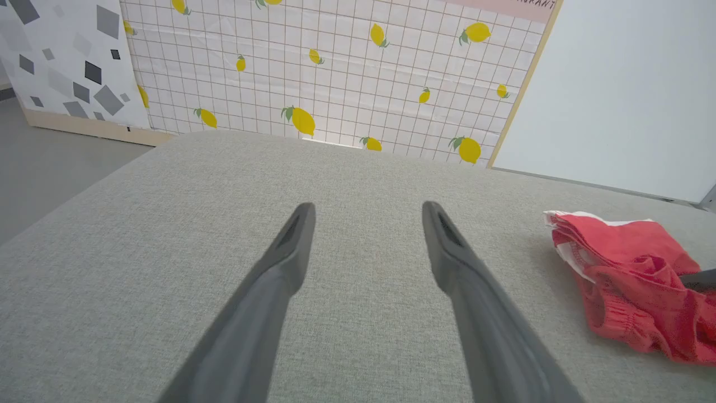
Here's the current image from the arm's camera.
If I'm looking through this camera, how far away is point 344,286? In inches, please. 8.6 in.
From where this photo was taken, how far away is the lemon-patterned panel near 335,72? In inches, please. 33.5 in.
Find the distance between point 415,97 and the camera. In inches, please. 34.4 in.
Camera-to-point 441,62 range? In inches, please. 32.1 in.
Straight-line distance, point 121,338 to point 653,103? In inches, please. 60.2 in.
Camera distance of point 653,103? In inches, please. 37.3 in.
